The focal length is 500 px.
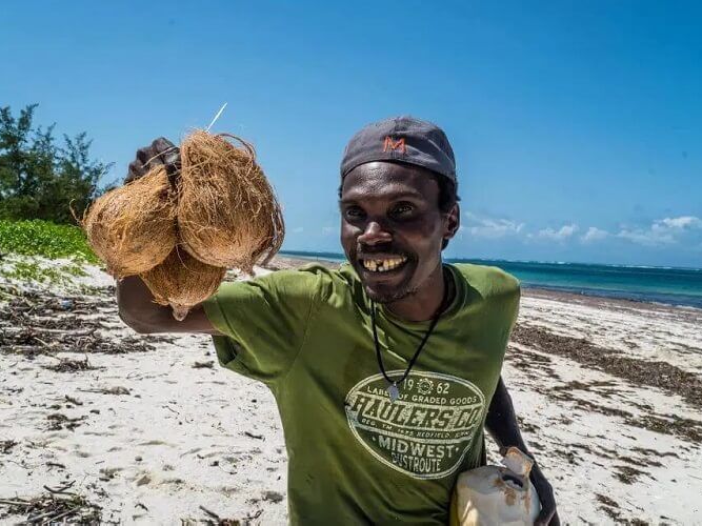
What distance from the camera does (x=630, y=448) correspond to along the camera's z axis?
5724 mm

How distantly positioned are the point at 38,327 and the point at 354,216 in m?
6.35

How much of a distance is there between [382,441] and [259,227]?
88cm

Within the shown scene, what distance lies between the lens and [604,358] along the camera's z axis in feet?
35.8

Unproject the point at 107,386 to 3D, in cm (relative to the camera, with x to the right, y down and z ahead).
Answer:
(-237, 121, 478)

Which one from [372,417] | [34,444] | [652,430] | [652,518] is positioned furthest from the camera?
[652,430]

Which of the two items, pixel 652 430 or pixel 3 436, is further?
pixel 652 430

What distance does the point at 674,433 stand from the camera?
6562 millimetres

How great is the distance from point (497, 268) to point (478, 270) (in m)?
0.19

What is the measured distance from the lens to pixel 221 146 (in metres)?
1.58

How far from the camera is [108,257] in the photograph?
1.47 metres

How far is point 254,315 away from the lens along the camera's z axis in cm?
164

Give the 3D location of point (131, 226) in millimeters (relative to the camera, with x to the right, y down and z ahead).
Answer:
(-628, -104, 1399)

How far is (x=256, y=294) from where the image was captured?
1662 mm

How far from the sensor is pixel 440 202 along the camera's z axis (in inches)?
70.3

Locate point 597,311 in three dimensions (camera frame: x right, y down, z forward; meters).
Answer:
(10.02, 1.99, 20.55)

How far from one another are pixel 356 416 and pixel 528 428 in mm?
4620

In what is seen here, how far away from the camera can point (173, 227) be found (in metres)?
1.50

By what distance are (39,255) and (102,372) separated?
7.57 metres

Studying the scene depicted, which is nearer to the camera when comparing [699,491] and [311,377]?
[311,377]

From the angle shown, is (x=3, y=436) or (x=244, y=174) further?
(x=3, y=436)

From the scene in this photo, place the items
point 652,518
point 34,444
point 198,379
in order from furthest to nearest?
point 198,379
point 652,518
point 34,444

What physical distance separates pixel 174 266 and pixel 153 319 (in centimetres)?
20
